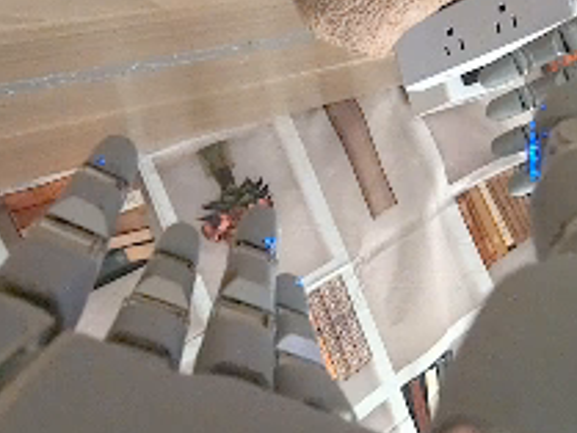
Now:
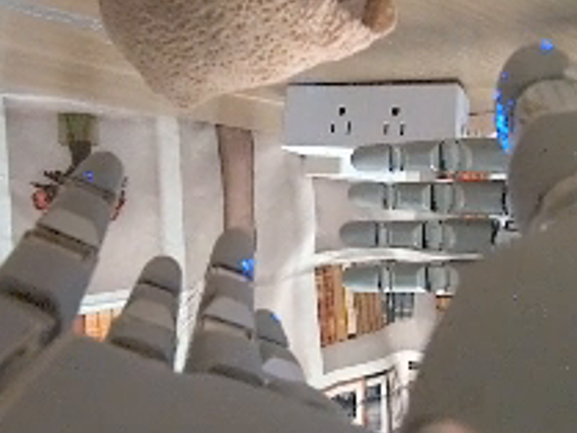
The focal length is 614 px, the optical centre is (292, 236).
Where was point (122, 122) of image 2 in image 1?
[248, 137]
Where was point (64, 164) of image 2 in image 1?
[214, 191]
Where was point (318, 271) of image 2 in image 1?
[459, 199]
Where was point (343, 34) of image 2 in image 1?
out of view
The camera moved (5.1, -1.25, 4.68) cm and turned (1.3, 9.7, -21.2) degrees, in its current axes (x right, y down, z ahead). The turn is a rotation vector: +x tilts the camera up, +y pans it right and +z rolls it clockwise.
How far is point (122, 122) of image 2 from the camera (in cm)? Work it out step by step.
In image 1: (248, 137)
Lens distortion: small, but non-square pixels can throw off triangulation
Depth ≈ 65.6 cm
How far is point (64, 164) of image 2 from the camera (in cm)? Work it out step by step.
In image 1: (214, 191)
Lens distortion: small
With the camera's turn undone = (214, 191) rotated by (-1.3, -9.7, 21.2) degrees = (128, 158)
Parallax in x = 128 - 64 = 64 px
Pixels from centre = 128 - 292 = -164 px
Depth = (focal length × move right - pixels from centre × move ahead) / parallax = (614 × 5.1 - (-164) × 4.68) / 64 = (3131.4 - (-767.52)) / 64 = 3898.92 / 64 = 60.9 cm
